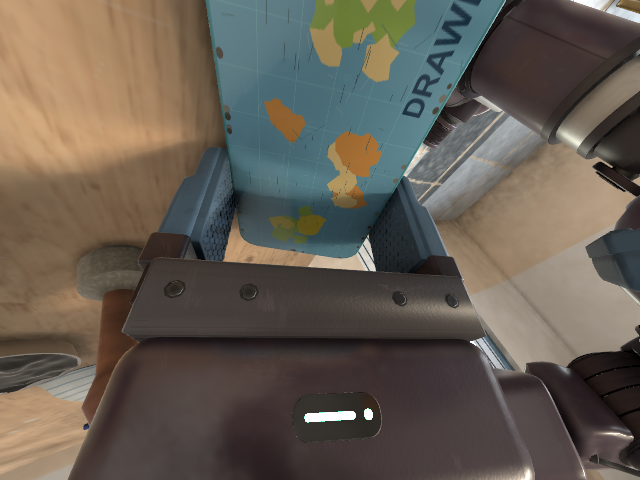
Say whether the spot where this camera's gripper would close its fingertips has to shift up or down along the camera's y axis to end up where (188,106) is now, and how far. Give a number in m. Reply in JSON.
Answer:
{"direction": "up", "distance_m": 0.030}

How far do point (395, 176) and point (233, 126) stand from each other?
0.232ft

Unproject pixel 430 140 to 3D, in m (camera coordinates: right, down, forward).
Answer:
(0.342, -0.308, 0.728)

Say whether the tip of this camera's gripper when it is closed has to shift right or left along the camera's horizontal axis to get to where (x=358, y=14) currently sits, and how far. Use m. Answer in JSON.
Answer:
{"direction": "right", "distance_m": 0.016}

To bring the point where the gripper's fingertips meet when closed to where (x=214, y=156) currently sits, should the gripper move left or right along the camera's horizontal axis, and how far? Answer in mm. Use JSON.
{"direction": "left", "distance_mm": 39}

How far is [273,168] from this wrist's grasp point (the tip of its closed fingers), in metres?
0.027

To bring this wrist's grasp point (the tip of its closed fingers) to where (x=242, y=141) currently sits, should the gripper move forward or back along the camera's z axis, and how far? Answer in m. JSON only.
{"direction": "back", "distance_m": 0.032}

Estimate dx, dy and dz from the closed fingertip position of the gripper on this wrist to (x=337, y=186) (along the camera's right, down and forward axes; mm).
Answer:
(14, 1, -16)

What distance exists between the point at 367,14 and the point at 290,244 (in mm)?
115

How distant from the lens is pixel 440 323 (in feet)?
0.222

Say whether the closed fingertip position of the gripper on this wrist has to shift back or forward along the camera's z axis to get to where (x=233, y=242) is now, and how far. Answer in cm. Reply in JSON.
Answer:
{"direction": "forward", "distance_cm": 6.0}

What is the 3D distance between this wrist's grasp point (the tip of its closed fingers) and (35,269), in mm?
165

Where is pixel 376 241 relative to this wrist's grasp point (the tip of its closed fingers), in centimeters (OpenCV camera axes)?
(3.7, 2.8, 0.3)

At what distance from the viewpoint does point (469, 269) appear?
2411mm

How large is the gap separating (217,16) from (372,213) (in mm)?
96

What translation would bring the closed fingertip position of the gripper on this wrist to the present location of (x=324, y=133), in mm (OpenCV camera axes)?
(8, -15, -37)

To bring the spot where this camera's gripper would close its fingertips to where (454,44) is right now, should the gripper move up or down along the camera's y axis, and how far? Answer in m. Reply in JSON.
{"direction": "up", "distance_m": 0.029}

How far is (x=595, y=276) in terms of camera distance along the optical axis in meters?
2.091

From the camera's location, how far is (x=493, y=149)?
2004mm

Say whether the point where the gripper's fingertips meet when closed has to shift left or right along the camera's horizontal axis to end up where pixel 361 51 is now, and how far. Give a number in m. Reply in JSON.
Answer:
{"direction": "right", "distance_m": 0.018}
